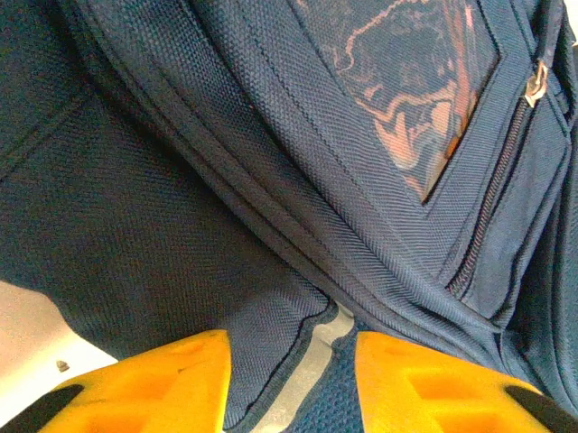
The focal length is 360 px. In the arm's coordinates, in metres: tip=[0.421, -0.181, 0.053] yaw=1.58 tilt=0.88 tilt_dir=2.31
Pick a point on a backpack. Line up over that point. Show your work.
Backpack: at (271, 180)
Going straight down, the gripper lands at: (258, 337)
Gap right in the image ≈ -0.005 m (measured parallel to the ground, though from here the point appears right of the landing spot)
Gap up in the image ≈ 0.044 m
Image right, in the arm's axes = (cos(yaw), sin(yaw)) = (cos(1.58), sin(1.58)) = (-0.009, 1.000)
Image up, in the arm's axes = (-sin(yaw), cos(yaw)) = (-1.000, -0.009)
Move = gap right × image right + gap up × image up = -0.005 × (-0.009, 1.000) + 0.044 × (-1.000, -0.009) = (-0.044, -0.005) m
New position = tip + move = (0.421, -0.181) + (-0.044, -0.005) = (0.377, -0.186) m
Length of the move = √((-0.044)² + (-0.005)²) = 0.044 m
Lined up already (within 0.02 m)? 0.044 ≥ 0.02, so no
